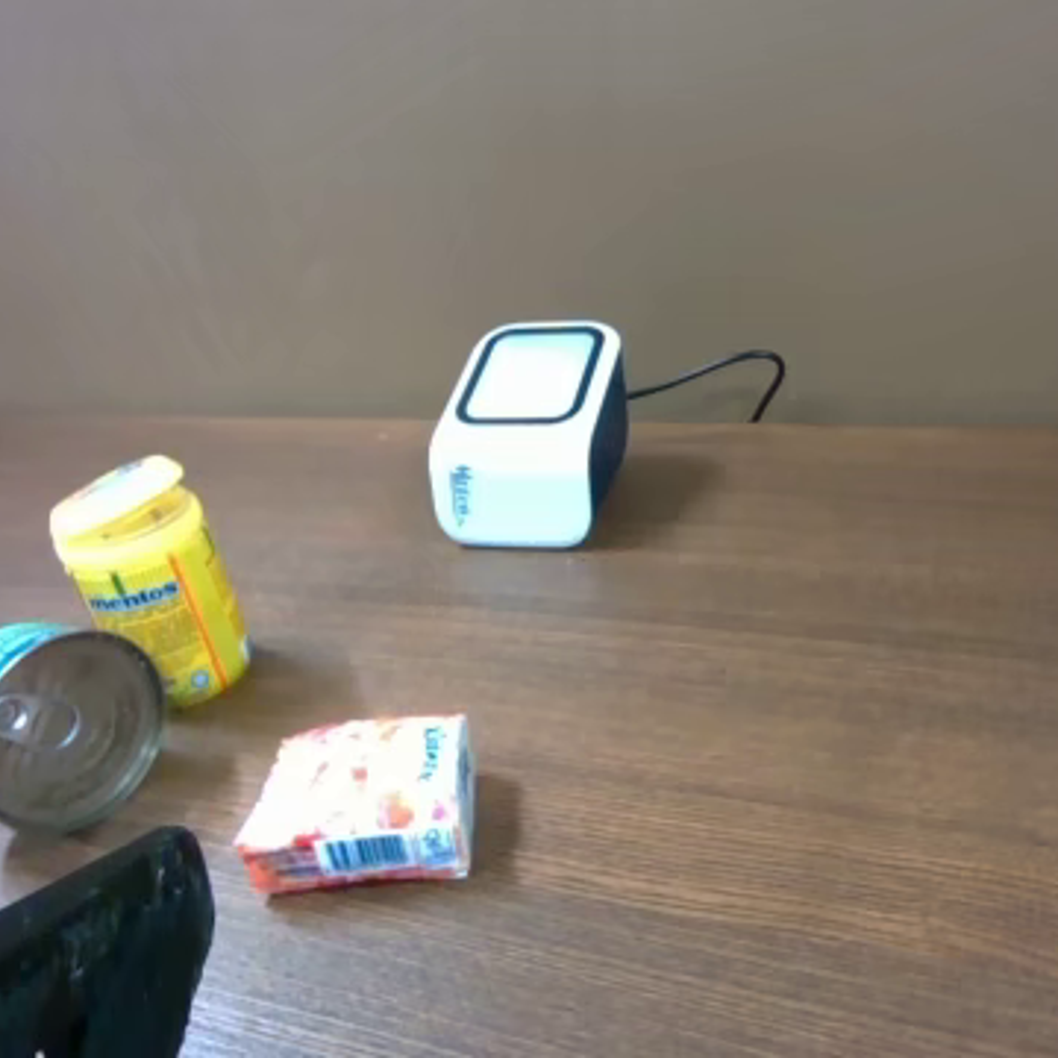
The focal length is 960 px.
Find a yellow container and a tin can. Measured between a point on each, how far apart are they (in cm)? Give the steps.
Yellow container: at (133, 542), depth ≈ 38.2 cm
Tin can: at (42, 703), depth ≈ 33.7 cm
Gap in the image plane ≈ 5.7 cm
Depth gap = 38.2 − 33.7 = 4.5 cm
Straight-line distance = √(gap in the image plane² + depth gap²) = √(5.7² + 4.5²) = 7.3 cm
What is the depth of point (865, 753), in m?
0.356
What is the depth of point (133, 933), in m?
0.082
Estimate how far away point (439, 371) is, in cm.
69.8
